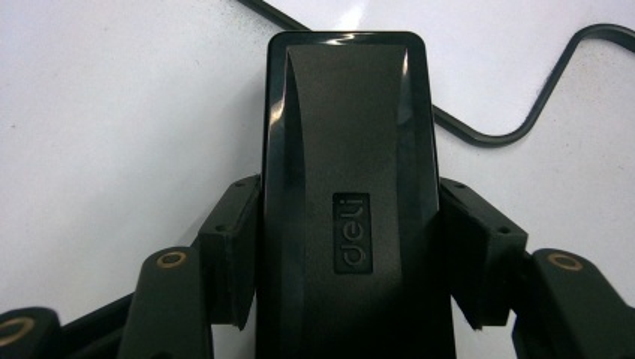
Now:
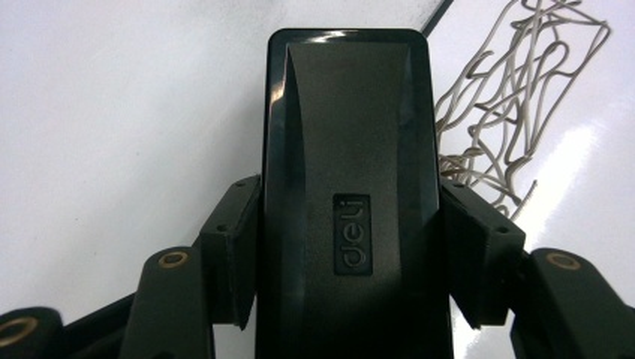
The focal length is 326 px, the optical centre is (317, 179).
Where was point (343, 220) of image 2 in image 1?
moved
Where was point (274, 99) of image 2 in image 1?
moved
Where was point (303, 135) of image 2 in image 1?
moved
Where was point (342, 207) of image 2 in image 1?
moved
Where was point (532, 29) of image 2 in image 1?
out of view
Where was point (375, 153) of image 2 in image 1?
moved
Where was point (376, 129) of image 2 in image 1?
moved
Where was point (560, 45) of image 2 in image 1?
out of view
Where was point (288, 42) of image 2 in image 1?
moved
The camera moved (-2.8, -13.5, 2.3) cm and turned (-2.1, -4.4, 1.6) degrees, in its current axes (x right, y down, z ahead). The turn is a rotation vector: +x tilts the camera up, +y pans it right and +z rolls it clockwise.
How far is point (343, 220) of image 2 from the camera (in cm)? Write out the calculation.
Match in image 1: it moved, so can't triangulate
Estimated depth ~ 7.7 cm
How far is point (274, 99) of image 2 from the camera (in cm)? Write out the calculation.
Match in image 1: it moved, so can't triangulate
Estimated depth ~ 8.4 cm
